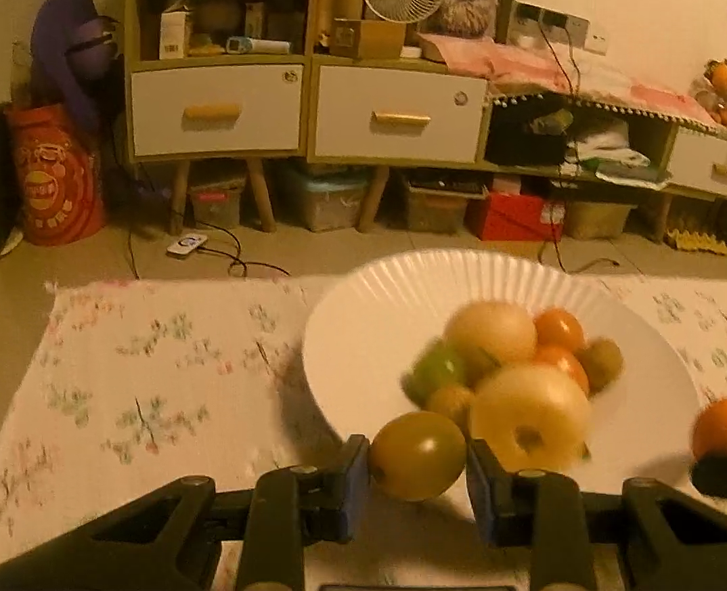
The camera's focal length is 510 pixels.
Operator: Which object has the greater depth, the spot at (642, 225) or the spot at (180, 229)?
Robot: the spot at (642, 225)
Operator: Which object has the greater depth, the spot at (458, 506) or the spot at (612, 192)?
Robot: the spot at (612, 192)
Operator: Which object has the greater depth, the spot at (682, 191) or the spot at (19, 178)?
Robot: the spot at (682, 191)
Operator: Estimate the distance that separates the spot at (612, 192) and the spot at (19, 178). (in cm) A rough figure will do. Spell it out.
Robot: one hundred fifty-two centimetres
